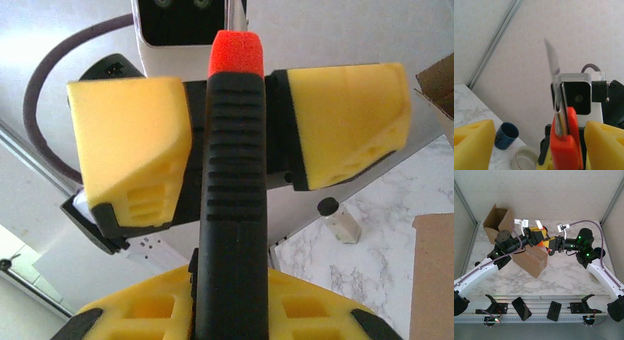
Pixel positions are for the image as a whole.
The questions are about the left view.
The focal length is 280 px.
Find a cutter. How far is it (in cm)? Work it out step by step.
Position in the image: (234, 178)
Edge pixels: (202, 184), (265, 184)
Size in the image = 265 - 202 = 63 px
Physical size ≈ 1.4 cm
Distance = focal length · physical size / size in the image = 280 · 1.4 / 63 = 6.2 cm
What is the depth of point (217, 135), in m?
0.065
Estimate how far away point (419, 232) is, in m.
0.318
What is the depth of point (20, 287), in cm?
254.2
